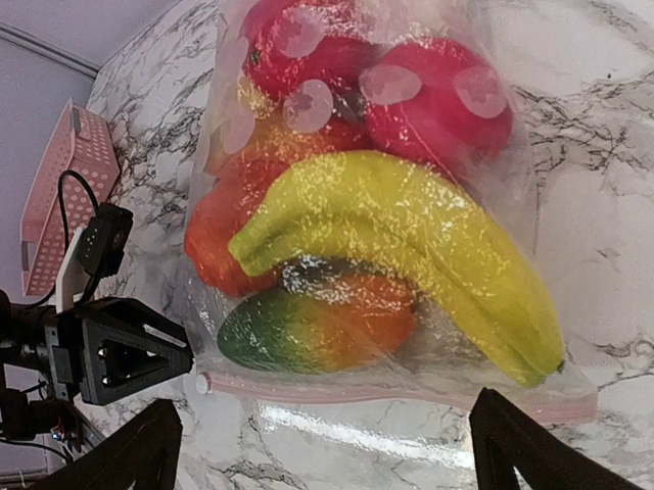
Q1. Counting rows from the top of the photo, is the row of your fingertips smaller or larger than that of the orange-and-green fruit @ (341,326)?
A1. Larger.

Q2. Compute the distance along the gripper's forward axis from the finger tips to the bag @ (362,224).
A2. Roughly 6.9cm.

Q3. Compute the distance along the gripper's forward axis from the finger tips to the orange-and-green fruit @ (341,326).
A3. Roughly 5.9cm.

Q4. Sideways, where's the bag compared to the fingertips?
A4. Right: 1.5cm.

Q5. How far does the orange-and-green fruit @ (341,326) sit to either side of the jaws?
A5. Right: 0.8cm.

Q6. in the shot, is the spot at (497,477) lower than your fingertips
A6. Yes.

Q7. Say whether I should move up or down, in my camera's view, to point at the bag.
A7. Up.

